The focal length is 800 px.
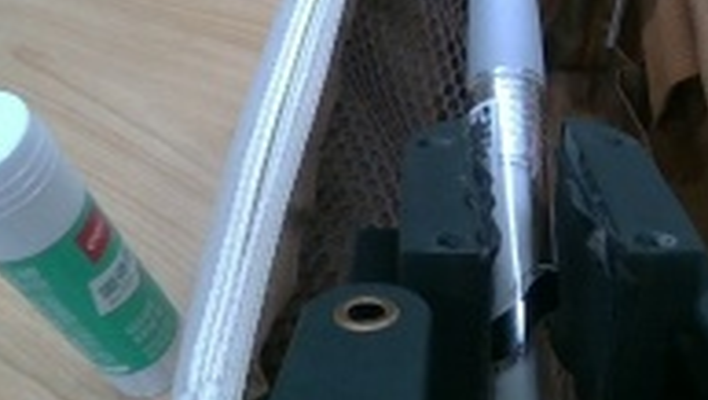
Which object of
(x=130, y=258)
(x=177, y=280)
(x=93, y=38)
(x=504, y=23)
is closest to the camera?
(x=504, y=23)

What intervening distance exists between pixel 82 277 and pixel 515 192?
4.76 inches

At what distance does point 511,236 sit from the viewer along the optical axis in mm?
96

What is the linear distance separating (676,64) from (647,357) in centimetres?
8.7

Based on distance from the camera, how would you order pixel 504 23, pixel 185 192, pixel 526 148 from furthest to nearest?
pixel 185 192, pixel 504 23, pixel 526 148

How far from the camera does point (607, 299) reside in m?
0.075

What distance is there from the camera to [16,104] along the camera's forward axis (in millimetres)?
168

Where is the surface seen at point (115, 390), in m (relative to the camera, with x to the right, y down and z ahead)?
(-0.065, 0.053, 0.236)

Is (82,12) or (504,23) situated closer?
(504,23)

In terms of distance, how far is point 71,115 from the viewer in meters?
0.310

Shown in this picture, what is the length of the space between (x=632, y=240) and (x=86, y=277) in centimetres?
14.4

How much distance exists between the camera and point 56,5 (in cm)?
35.4

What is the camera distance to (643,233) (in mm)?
74

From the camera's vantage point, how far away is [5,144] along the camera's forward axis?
6.33 inches

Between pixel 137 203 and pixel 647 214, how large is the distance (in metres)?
0.223

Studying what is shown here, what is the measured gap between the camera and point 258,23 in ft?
1.053

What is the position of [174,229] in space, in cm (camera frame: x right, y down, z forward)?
(-5.7, 0.9, 26.6)

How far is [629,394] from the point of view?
0.076 metres

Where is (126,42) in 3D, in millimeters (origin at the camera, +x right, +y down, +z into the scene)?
(-90, -64, 330)

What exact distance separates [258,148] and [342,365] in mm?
53

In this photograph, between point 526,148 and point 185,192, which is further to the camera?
point 185,192

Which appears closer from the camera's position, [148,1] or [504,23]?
[504,23]
